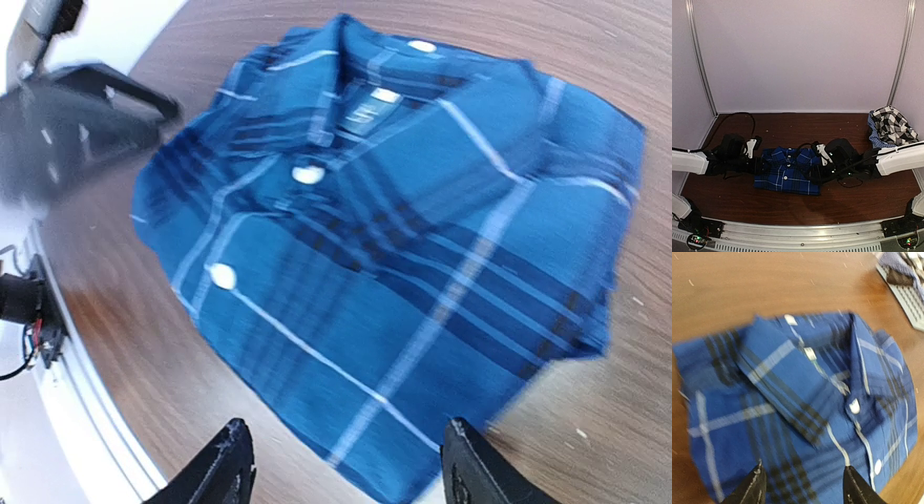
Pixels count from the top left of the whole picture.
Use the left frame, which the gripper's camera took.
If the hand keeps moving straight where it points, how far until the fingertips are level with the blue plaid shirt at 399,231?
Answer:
7.8 centimetres
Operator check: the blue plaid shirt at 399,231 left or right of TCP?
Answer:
Right
